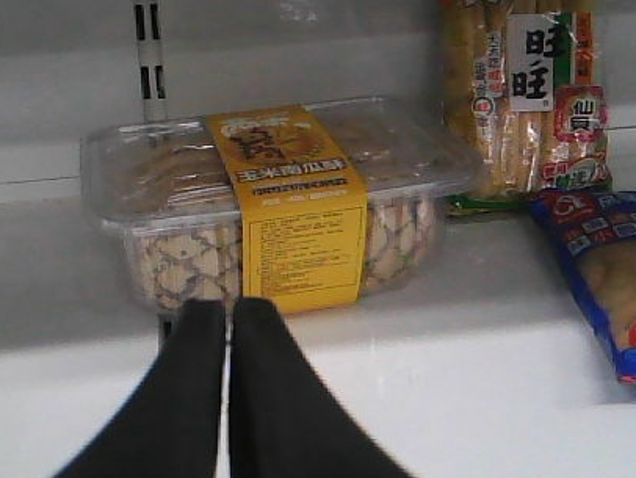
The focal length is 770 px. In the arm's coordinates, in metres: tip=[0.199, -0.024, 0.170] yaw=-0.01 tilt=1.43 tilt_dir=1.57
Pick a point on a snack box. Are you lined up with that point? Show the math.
Snack box: pixel (278, 202)
Spot straight below the gripper: below the image
Gap right in the image ≈ 0.021 m
Gap up in the image ≈ 0.277 m
Image right, in the arm's axes = (cos(yaw), sin(yaw)) = (cos(-0.01), sin(-0.01)) = (1.000, -0.010)
Image up, in the arm's axes = (-sin(yaw), cos(yaw)) = (0.010, 1.000)
Move = gap right × image right + gap up × image up = 0.021 × (1.000, -0.010) + 0.277 × (0.010, 1.000) = (0.024, 0.277) m
New position = tip + move = (0.199, -0.024) + (0.024, 0.277) = (0.223, 0.253) m
Length of the move = √(0.024² + 0.277²) = 0.278 m
Lined up (within 0.02 m)? 0.278 ≥ 0.02, so no
